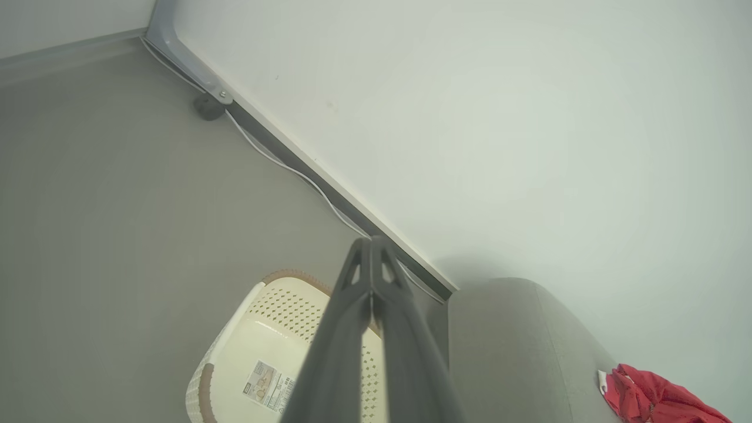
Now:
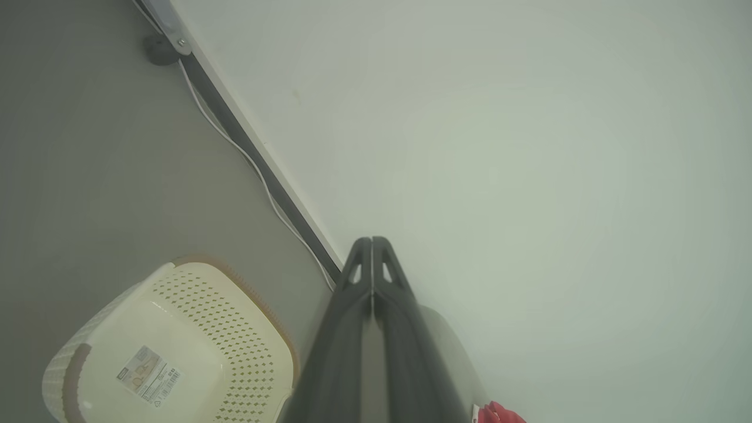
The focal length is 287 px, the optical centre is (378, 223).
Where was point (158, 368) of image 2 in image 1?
[275, 379]
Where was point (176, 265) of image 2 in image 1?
[266, 284]
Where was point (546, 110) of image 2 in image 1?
[595, 24]
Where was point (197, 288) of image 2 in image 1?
[290, 301]
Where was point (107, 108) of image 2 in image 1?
[181, 168]
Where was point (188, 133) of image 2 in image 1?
[249, 170]
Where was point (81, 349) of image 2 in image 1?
[206, 368]
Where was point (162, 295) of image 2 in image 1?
[263, 314]
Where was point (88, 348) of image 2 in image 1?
[211, 366]
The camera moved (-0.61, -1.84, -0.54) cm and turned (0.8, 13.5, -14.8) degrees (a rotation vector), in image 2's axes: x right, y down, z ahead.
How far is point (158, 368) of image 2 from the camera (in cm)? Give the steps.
Same point in image 1: (275, 379)
Lens distortion: too large to triangulate
Depth ≈ 41.7 cm
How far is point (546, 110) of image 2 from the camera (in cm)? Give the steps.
Same point in image 1: (595, 24)
Lens distortion: too large to triangulate
Depth ≈ 55.6 cm
